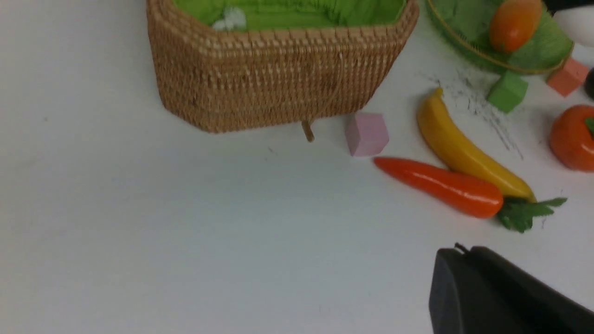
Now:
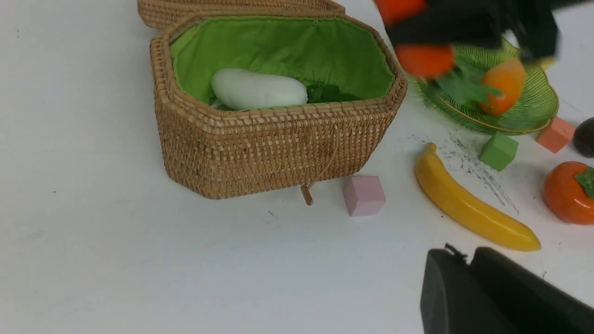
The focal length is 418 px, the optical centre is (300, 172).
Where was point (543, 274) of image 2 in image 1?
[542, 222]
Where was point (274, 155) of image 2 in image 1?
[274, 85]
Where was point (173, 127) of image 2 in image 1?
[167, 49]
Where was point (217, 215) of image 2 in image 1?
[214, 147]
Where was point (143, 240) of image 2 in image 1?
[137, 171]
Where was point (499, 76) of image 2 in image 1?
[513, 10]
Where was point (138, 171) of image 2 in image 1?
[130, 99]
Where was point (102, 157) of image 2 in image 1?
[92, 84]
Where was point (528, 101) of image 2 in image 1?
[541, 40]
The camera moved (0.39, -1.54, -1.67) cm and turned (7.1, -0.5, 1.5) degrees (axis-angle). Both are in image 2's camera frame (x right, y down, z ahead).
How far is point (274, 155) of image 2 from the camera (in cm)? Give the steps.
Match in image 1: (274, 85)
Lens distortion: small
With the camera's turn undone = (274, 85) rotated by (-7.1, 0.5, -1.5) degrees = (277, 139)
Disparity in y = 139 − 155 = -16 px
Pixels from centre = 139 − 172 = -33 px
Depth = (focal length × move down − pixels from centre × move ahead) ÷ disparity = (418 × (-1.54) − (-33) × (-1.67)) ÷ (-16) = (-643.72 − 55.11) ÷ (-16) = -698.83 ÷ (-16) = 43.7 cm
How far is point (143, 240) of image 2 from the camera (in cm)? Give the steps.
Match in image 1: (137, 171)
Lens distortion: small
With the camera's turn undone = (137, 171) rotated by (-7.1, 0.5, -1.5) degrees = (141, 227)
Disparity in y = 227 − 240 = -13 px
Pixels from centre = 227 − 172 = 55 px
Depth = (focal length × move down − pixels from centre × move ahead) ÷ disparity = (418 × (-1.54) − 55 × (-1.67)) ÷ (-13) = (-643.72 − (-91.85)) ÷ (-13) = -551.87 ÷ (-13) = 42.5 cm
